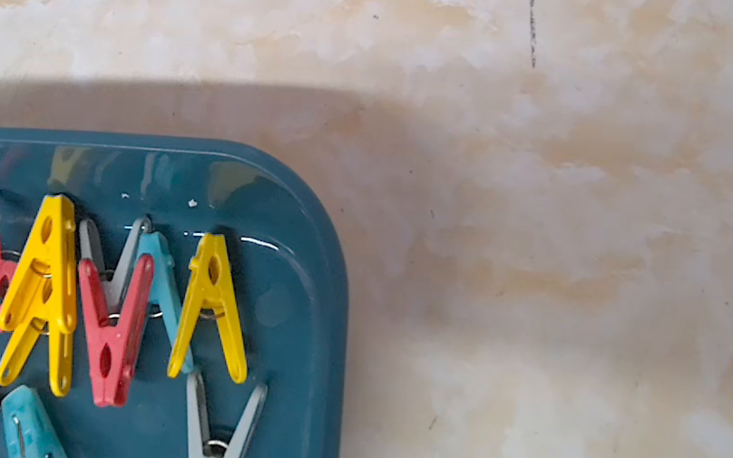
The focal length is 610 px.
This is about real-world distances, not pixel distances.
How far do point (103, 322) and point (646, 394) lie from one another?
19.9cm

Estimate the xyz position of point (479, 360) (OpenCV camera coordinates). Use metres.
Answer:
(0.039, 0.045, 0.245)

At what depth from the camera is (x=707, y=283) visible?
0.828 feet

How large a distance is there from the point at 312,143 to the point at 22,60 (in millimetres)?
165

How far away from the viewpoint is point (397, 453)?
237mm

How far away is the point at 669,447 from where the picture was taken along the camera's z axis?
0.239m

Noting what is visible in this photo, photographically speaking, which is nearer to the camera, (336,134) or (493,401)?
(493,401)

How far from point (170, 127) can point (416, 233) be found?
0.399 feet

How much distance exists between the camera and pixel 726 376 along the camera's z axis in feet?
0.802

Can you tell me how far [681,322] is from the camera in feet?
0.817

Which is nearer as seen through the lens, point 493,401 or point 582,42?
point 493,401

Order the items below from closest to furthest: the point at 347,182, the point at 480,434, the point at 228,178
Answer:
the point at 228,178 → the point at 480,434 → the point at 347,182

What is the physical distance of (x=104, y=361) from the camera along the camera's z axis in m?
0.223

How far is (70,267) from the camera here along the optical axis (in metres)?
0.235

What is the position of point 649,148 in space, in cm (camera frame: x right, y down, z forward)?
(10.5, -3.0, 26.6)

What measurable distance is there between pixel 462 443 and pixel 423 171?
0.099 m

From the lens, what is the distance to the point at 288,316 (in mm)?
246

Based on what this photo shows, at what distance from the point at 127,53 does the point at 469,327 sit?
20.0cm

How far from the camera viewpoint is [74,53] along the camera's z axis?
0.946 ft

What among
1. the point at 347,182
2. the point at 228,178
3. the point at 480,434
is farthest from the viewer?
the point at 347,182

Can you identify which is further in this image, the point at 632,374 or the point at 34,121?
the point at 34,121

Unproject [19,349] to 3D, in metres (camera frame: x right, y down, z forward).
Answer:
(-0.147, 0.048, 0.236)

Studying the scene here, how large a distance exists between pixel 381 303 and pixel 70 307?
0.417 feet
